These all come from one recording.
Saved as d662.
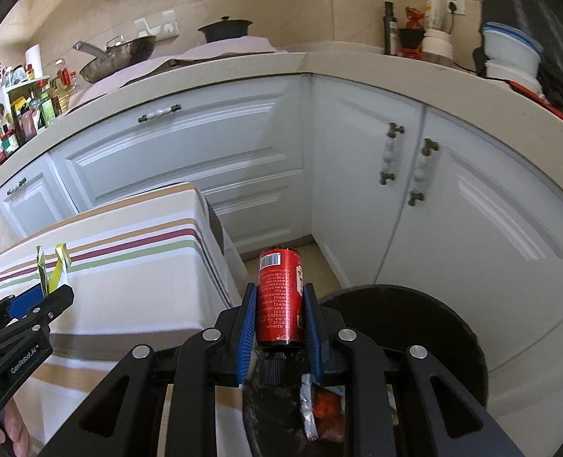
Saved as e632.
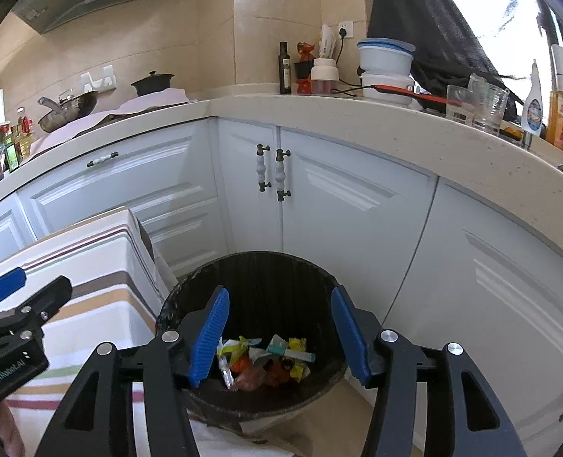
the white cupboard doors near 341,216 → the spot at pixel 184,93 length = 778 mm
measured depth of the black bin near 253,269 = 396 mm
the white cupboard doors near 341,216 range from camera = 395 mm
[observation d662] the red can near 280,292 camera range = 106 mm
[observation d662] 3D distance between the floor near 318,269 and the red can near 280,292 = 824 mm
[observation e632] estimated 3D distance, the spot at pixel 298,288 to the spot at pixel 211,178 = 611 mm
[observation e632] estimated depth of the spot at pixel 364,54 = 534 mm
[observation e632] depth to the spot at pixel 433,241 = 255 mm
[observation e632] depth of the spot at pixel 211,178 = 839 mm
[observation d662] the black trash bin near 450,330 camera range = 212 mm
